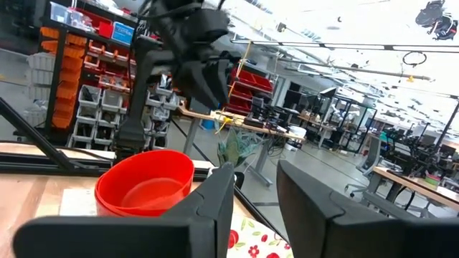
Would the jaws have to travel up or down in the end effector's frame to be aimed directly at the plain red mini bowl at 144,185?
Down
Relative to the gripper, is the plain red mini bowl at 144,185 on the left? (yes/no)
Yes
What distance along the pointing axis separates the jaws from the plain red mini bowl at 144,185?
0.198 meters
